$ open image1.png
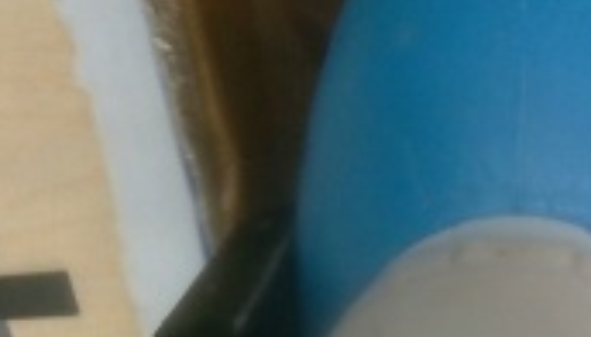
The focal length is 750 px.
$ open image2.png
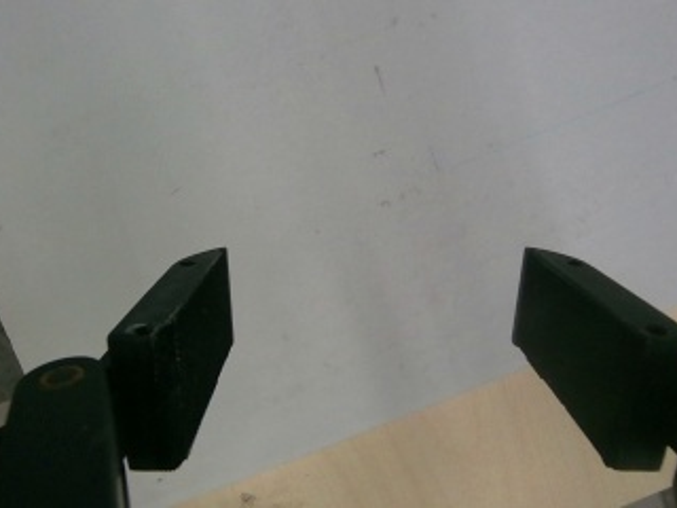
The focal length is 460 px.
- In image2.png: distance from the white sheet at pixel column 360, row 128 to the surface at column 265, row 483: 8 inches
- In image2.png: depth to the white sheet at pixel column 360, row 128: 10 inches
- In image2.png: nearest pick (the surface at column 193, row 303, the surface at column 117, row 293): the surface at column 193, row 303
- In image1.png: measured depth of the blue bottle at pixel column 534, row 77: 3 inches
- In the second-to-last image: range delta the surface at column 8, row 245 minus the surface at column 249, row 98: 9 inches
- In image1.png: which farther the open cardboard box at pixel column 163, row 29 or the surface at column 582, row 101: the open cardboard box at pixel column 163, row 29
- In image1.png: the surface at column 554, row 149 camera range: 3 inches
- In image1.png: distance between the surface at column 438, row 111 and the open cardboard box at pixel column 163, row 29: 2 inches
